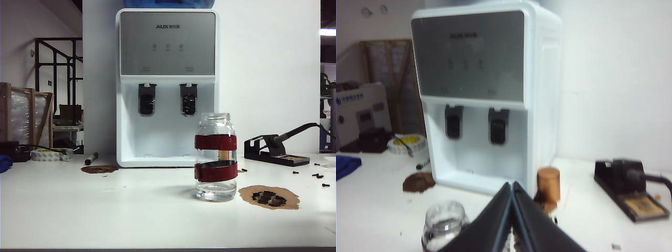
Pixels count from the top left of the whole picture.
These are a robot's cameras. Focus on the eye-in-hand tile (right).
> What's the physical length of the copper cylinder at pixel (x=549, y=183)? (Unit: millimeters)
71 mm or so.
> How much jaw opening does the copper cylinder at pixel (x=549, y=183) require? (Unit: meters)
Something like 0.045 m.
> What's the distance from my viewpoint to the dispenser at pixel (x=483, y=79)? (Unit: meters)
Looks like 0.432 m.
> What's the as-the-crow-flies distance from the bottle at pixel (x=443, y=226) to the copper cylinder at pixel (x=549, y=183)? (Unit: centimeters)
26.8 cm
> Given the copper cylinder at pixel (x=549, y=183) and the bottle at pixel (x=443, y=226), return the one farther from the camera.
The copper cylinder is further.
